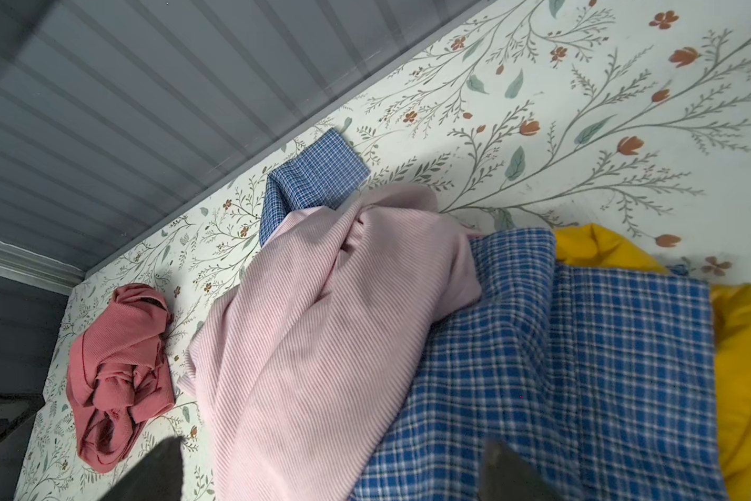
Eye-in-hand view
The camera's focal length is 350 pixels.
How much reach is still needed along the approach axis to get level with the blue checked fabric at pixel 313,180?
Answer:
Estimated 36.7cm.
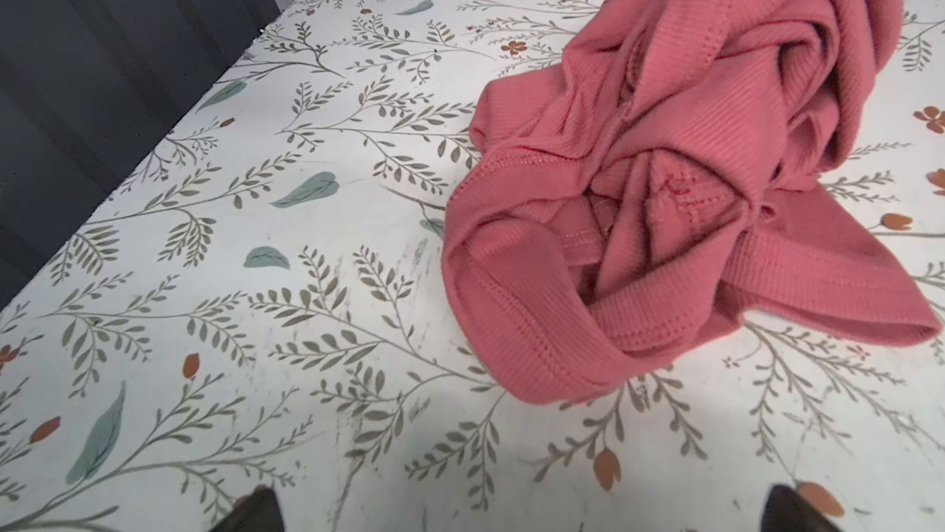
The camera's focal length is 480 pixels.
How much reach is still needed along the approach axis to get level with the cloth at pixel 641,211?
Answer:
Estimated 8.3cm.
